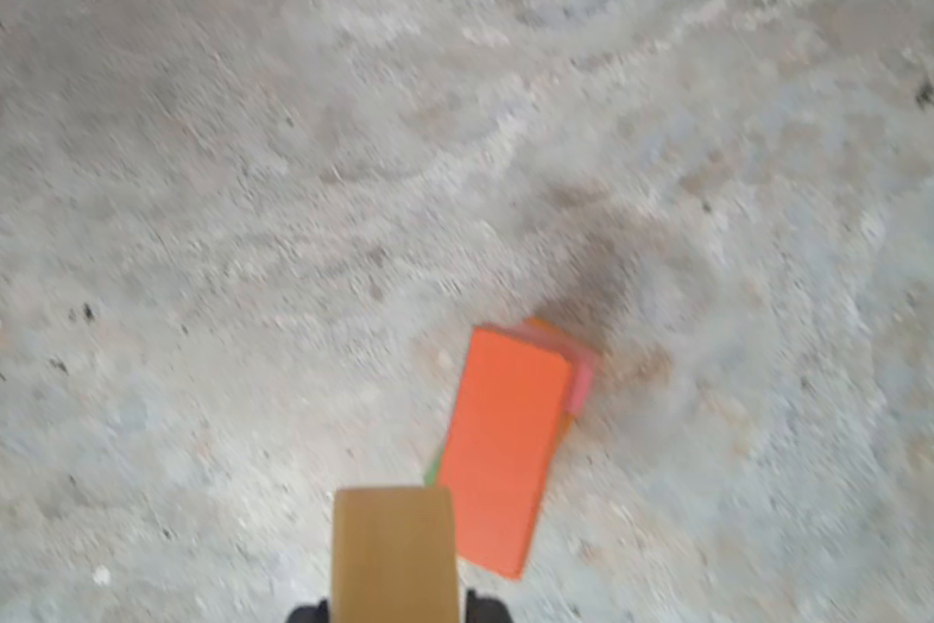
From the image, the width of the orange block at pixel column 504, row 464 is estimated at 1.1 inches.
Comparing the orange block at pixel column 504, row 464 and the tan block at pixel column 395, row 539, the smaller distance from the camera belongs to the tan block.
